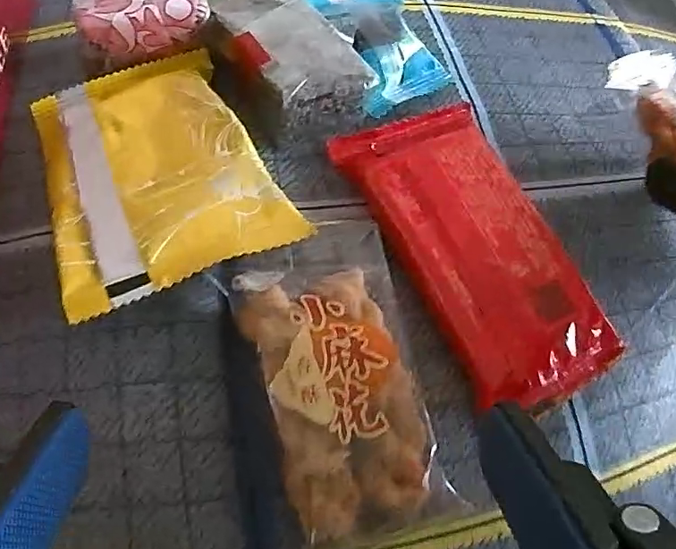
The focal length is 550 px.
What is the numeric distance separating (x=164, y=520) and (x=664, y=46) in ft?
1.12

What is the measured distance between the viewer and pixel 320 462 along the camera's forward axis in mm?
130

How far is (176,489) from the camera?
0.446 feet

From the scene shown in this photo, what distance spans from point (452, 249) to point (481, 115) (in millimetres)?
74

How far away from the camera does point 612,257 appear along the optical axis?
7.56 inches

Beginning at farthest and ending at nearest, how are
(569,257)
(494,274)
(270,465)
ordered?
(569,257), (494,274), (270,465)

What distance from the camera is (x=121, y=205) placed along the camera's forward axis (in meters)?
0.15

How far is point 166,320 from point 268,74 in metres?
0.09

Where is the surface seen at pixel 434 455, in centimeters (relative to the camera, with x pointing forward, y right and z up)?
(15.1, 2.8, -5.2)

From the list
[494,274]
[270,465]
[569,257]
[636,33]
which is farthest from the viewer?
[636,33]

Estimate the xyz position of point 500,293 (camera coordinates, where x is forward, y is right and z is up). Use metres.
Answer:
(0.164, 0.050, -0.006)

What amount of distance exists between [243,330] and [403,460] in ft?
0.18

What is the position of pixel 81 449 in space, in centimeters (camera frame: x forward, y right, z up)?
(9.9, -5.1, -3.6)

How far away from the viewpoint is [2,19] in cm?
16.7

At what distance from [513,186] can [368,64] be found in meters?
0.07

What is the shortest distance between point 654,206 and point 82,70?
245mm

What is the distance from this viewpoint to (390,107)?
0.20 meters

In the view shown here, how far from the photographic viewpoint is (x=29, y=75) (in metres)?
0.19

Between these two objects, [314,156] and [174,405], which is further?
[314,156]

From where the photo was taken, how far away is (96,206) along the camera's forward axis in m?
0.15

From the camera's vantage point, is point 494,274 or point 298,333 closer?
point 298,333

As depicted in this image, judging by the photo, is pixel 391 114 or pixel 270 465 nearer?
pixel 270 465

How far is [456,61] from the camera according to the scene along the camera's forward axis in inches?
8.81
